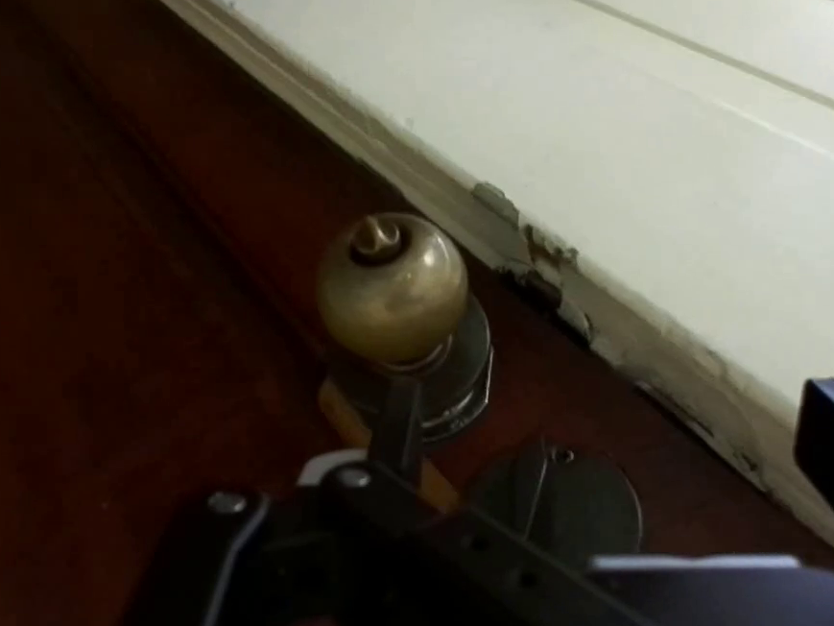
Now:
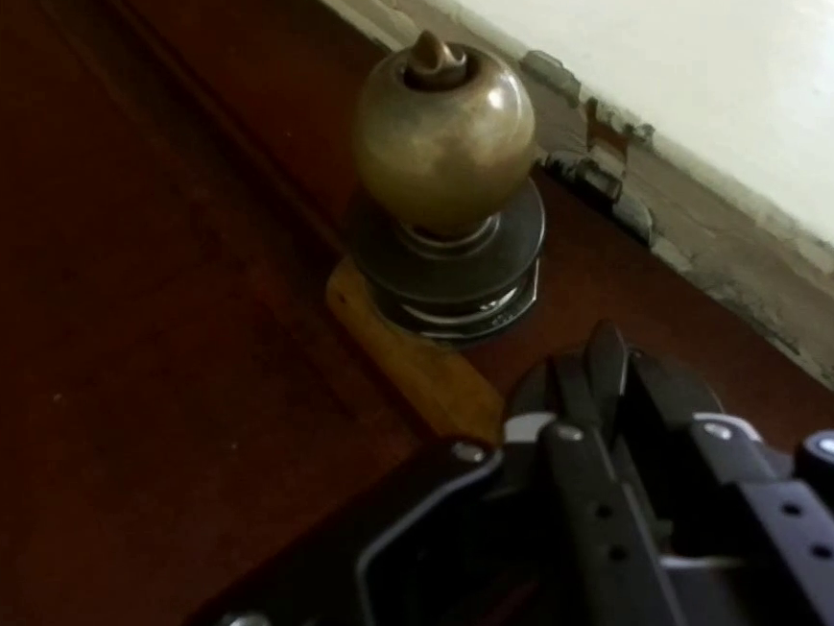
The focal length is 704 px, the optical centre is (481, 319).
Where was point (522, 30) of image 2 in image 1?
[472, 163]
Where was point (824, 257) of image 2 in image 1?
[713, 364]
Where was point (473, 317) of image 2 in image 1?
[435, 421]
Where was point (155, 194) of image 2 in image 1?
[177, 317]
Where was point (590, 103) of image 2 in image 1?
[527, 228]
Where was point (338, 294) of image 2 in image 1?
[327, 404]
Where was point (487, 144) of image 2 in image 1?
[422, 299]
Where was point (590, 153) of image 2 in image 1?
[534, 265]
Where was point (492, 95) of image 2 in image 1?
[426, 257]
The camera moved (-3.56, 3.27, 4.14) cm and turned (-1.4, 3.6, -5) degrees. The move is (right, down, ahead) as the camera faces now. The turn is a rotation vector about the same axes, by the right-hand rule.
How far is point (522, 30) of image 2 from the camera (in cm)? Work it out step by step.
Same point in image 1: (472, 163)
Lens distortion: small
Without the rotation = (472, 163) rotated by (1.4, -3.6, 5) degrees = (442, 142)
Parallax in y = 142 - 30 = 112 px
Pixels from centre = 142 - 319 = -177 px
Depth = (focal length * move down - pixels from centre * move ahead) / parallax = (704 * 3.27 - (-177) * 4.14) / 112 = (2302.08 - (-732.78)) / 112 = 3034.86 / 112 = 27.1 cm
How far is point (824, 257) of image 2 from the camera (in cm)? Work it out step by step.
Same point in image 1: (713, 364)
Lens distortion: small
Without the rotation = (713, 364) rotated by (1.4, -3.6, 5) degrees = (661, 364)
Parallax in x = 661 - 824 = -163 px
Pixels from centre = 661 - 481 = 180 px
Depth = (focal length * move right - pixels from centre * move ahead) / parallax = (704 * (-3.56) - 180 * 4.14) / (-163) = (-2506.24 - 745.2) / (-163) = -3251.44 / (-163) = 19.9 cm
